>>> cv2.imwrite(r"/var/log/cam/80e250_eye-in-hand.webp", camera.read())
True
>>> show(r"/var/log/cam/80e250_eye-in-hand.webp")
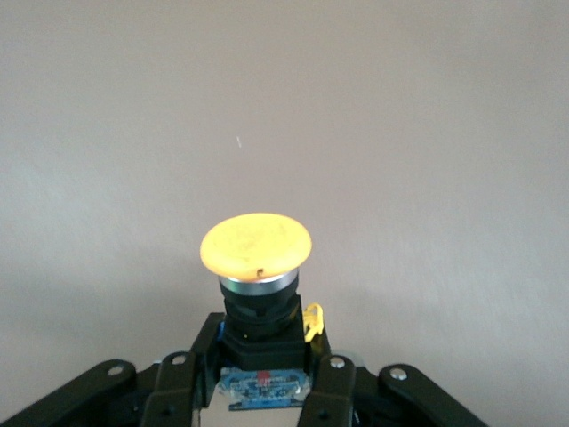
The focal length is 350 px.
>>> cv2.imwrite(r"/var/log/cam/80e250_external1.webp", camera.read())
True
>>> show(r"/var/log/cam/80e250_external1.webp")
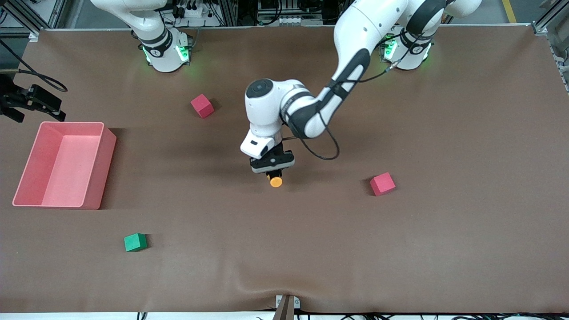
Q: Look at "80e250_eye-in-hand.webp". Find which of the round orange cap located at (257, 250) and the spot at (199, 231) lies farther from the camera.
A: The spot at (199, 231).
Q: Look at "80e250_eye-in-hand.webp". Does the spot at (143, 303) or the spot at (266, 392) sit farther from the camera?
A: The spot at (143, 303).
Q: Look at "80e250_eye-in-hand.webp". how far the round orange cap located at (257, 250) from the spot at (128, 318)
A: Roughly 190 mm.
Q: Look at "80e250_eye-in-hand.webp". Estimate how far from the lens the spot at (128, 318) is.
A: Roughly 257 mm.
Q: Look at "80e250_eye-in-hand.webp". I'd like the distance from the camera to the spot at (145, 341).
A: Roughly 254 mm.
